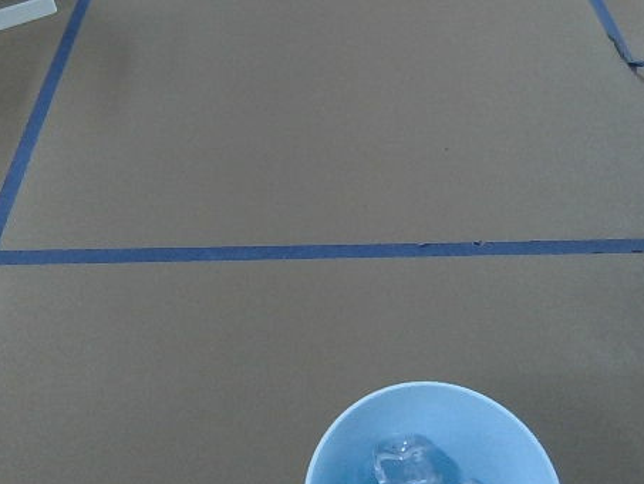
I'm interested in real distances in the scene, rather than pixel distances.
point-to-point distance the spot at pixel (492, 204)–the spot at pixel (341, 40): 18.6 cm
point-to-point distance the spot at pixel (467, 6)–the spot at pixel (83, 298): 36.2 cm
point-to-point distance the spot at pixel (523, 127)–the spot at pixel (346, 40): 14.9 cm
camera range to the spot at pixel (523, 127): 42.6 cm
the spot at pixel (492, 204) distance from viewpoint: 38.2 cm
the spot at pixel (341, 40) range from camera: 49.1 cm
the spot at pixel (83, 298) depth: 34.3 cm
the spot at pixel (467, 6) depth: 52.0 cm
